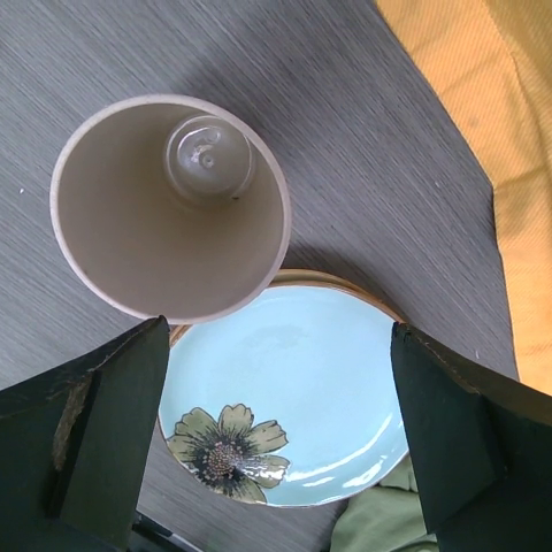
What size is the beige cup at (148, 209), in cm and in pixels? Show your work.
Physical size ≈ 8.5 cm
Opposite edges: (51, 209), (290, 209)
Size in pixels = 290 − 51 = 239 px
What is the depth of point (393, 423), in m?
0.338
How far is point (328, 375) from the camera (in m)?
0.333
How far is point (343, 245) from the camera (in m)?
0.308
